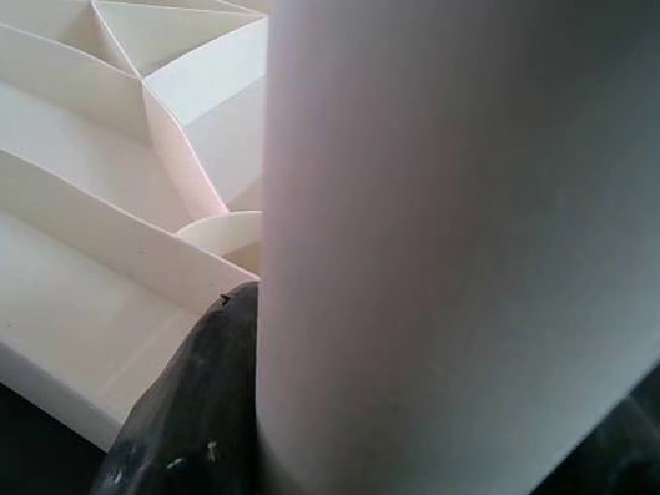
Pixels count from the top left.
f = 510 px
**Question:** What's the 3D distance pixel (x=192, y=338) to pixel (x=211, y=404) in millimetres?
**Answer:** 13 millimetres

**Question:** Estimate the real-world distance between pixel (x=213, y=358) and pixel (x=421, y=124). (Unit: millimetres)
**Answer:** 38 millimetres

**Question:** Judging from the image, how far is pixel (x=577, y=276) from pixel (x=232, y=321) in millimetres?
**Answer:** 42 millimetres

**Question:** how far away is pixel (x=577, y=276) from the camera in this shot
(Unit: millimetres)
**Answer:** 50 millimetres

**Question:** Could you estimate how far pixel (x=213, y=358) is from the camera in millimetres?
**Answer:** 63 millimetres

**Question:** Seen from the camera, which is farther off, pixel (x=421, y=124) or pixel (x=232, y=321)?
**Answer:** pixel (x=232, y=321)

**Question:** Depth order question: does pixel (x=399, y=129) come after pixel (x=192, y=338) going away from the camera? Write 1 for yes and 0 for no.
**Answer:** 0

**Question:** From where this photo was taken, how far away is pixel (x=211, y=404) in millimetres?
**Answer:** 58 millimetres

